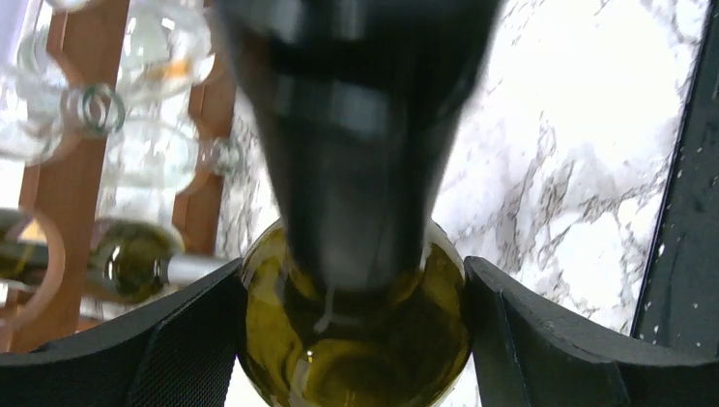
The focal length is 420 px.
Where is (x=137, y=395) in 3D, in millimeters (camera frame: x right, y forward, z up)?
(-39, 74, -34)

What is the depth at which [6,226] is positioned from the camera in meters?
0.386

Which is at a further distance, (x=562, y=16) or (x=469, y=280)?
(x=562, y=16)

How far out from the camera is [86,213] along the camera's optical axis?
27.5 centimetres

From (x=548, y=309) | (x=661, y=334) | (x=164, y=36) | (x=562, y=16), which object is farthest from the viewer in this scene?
(x=164, y=36)

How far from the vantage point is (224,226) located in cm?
38.3

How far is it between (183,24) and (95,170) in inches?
6.67

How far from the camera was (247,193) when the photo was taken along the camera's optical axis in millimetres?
378

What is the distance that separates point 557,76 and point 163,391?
11.61 inches

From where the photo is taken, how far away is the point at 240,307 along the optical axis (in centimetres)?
12.8

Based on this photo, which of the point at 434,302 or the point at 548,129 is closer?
the point at 434,302

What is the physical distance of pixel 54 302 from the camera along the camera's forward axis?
0.261 m

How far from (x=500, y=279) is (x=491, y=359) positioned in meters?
0.022

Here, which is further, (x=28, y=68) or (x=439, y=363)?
(x=28, y=68)

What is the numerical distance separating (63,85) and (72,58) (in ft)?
0.058

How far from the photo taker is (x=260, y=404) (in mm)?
344

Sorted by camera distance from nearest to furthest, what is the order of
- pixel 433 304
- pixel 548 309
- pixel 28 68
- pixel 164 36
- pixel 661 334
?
1. pixel 548 309
2. pixel 433 304
3. pixel 661 334
4. pixel 28 68
5. pixel 164 36

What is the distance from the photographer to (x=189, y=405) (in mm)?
94

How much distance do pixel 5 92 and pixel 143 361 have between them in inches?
10.61

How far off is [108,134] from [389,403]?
0.241m

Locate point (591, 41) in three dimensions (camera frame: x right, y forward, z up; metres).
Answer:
(0.158, 0.278, 0.110)

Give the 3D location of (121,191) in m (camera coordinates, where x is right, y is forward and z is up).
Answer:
(-0.248, 0.444, 0.012)

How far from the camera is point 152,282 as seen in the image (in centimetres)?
34.4
